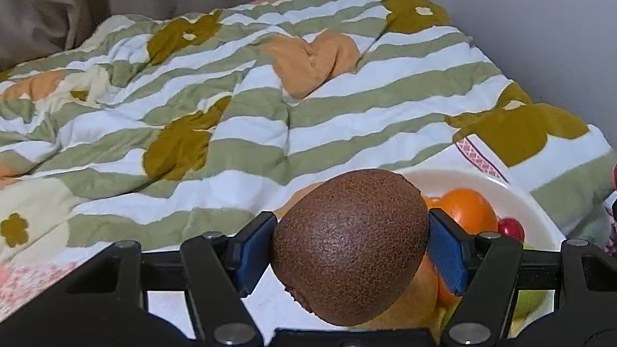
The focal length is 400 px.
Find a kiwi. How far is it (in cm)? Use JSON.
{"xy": [346, 251], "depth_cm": 12.4}
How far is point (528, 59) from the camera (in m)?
0.980
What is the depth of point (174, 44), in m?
1.012
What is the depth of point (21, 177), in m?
0.645
